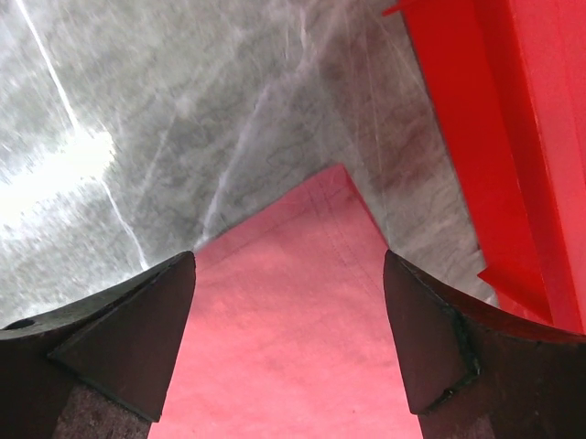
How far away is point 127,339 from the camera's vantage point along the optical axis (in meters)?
0.09

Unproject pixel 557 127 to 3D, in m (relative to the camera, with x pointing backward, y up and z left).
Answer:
(-0.101, 0.026, -0.073)

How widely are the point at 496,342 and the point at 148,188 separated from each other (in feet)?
0.45

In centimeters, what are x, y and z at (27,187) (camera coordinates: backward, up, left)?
(-14.0, 1.2, 10.8)

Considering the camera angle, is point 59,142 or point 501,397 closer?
point 501,397

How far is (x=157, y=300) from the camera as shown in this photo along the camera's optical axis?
11.0 cm

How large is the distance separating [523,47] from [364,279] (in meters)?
0.13

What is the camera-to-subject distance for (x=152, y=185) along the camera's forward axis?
0.15 m

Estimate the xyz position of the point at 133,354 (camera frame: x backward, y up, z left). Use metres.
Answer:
(-0.095, -0.036, 0.044)

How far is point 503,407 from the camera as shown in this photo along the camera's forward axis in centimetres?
6.3

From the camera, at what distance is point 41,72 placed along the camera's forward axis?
130 millimetres

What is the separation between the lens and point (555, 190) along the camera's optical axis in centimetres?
10.9

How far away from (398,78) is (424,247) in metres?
0.09

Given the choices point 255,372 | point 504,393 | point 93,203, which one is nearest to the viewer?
point 504,393

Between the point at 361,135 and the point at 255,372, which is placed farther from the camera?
the point at 255,372

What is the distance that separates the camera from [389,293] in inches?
5.43

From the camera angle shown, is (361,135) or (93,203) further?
(361,135)

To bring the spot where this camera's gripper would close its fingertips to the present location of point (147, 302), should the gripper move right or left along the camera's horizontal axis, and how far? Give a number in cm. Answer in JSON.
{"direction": "left", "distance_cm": 3.9}

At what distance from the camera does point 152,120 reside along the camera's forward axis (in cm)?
14.5

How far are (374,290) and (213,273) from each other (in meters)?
0.09

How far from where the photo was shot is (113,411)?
86 millimetres

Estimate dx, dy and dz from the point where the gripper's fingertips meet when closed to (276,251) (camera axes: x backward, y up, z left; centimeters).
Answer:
(-2.8, 0.2, 0.6)

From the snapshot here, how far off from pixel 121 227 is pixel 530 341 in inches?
5.92

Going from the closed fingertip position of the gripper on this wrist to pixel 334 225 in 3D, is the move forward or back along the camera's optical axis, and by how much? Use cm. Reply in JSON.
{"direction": "forward", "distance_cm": 3.2}

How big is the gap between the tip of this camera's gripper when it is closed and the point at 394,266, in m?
0.04

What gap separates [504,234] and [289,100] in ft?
0.38

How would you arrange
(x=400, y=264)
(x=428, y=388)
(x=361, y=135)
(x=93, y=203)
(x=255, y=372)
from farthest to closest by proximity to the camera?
(x=255, y=372) → (x=361, y=135) → (x=93, y=203) → (x=400, y=264) → (x=428, y=388)
